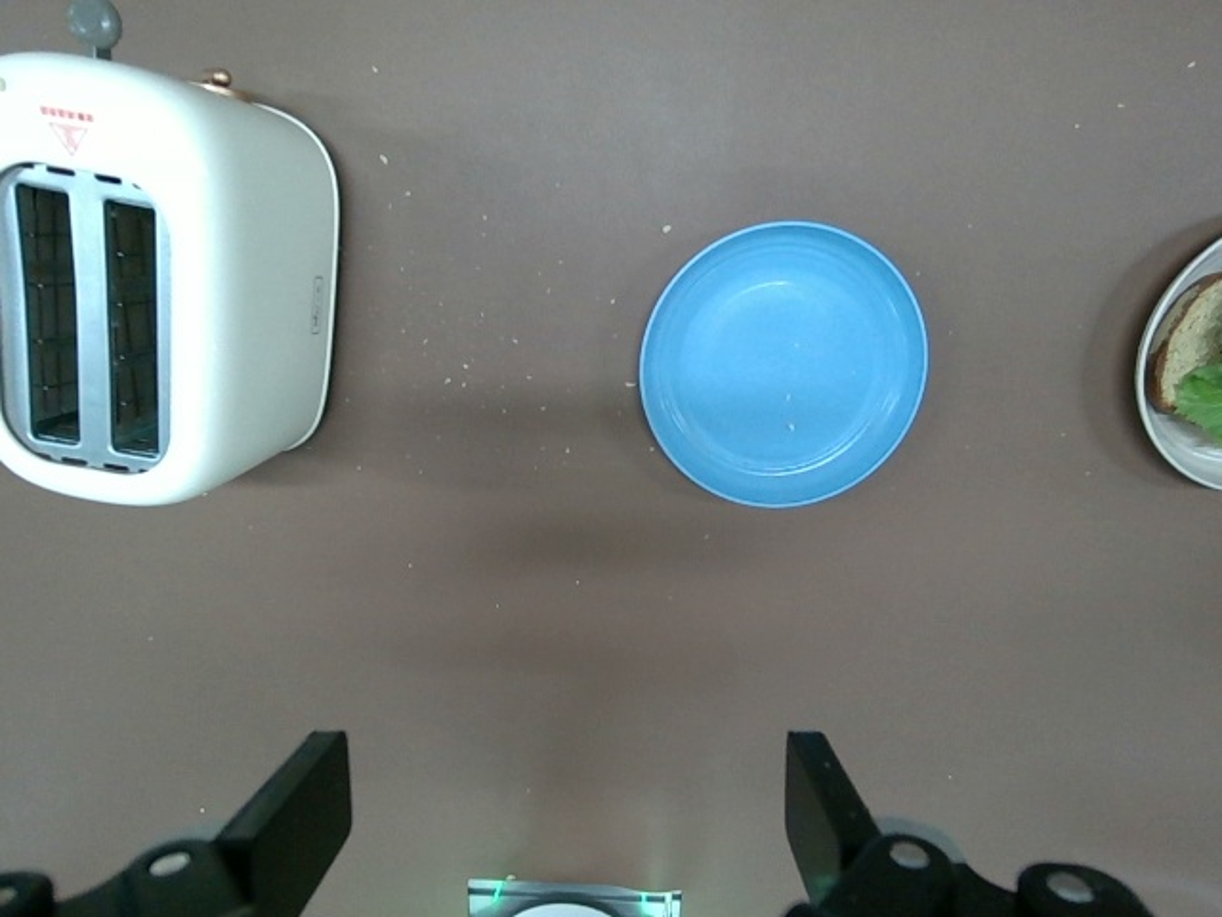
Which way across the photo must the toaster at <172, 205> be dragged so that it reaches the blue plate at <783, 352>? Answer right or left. right
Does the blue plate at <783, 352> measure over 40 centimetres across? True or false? False
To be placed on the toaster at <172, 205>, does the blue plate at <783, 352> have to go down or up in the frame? up
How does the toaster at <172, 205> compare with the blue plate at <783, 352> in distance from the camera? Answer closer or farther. closer
